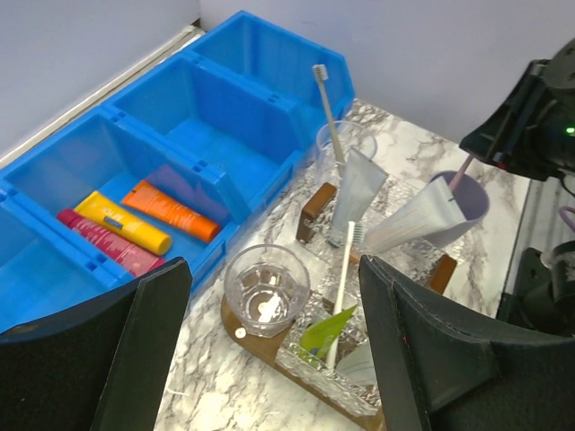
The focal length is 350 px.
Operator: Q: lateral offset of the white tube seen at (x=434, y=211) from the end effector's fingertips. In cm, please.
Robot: right 15 centimeters
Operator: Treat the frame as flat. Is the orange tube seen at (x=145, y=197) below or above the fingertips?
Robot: above
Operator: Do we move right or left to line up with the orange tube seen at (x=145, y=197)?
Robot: left
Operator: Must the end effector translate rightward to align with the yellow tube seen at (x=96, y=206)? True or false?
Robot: false
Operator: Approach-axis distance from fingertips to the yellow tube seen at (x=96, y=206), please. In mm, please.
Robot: 242 millimeters
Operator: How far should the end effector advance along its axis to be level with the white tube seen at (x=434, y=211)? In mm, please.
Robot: 150 millimeters
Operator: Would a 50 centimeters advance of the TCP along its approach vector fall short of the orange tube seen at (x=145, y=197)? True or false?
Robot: false
